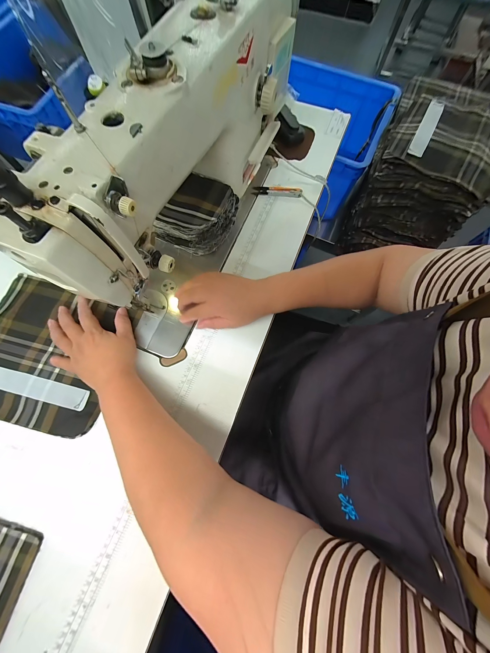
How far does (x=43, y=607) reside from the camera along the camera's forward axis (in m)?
0.277

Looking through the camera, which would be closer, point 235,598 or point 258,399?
point 235,598

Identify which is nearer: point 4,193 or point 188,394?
point 4,193

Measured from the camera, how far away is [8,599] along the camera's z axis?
273 mm

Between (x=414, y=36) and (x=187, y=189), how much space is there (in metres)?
2.346

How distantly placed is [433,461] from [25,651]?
49.3 cm

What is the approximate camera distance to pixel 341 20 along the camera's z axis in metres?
1.471

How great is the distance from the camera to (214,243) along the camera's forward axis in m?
0.395

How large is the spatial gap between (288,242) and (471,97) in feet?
2.463

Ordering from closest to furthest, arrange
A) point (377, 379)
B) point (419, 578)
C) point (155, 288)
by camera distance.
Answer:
point (419, 578)
point (377, 379)
point (155, 288)

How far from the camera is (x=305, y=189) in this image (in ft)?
1.554

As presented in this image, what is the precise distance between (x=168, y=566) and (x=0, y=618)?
288mm

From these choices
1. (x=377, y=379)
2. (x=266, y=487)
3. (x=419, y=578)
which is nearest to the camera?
(x=419, y=578)

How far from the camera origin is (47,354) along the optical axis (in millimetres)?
365

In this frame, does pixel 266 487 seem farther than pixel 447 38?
No

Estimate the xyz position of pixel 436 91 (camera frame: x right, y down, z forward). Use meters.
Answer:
(0.529, -0.648, 0.623)

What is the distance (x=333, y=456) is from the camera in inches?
8.74

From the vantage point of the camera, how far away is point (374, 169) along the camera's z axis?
0.531 metres

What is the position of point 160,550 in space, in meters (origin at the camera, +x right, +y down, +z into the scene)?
(-0.071, 0.189, 0.190)

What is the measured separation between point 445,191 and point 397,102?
1.181 ft

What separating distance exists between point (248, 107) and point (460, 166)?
0.439 meters

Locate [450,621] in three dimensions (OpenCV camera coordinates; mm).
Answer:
(106, 152, 117)

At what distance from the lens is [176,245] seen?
420 millimetres
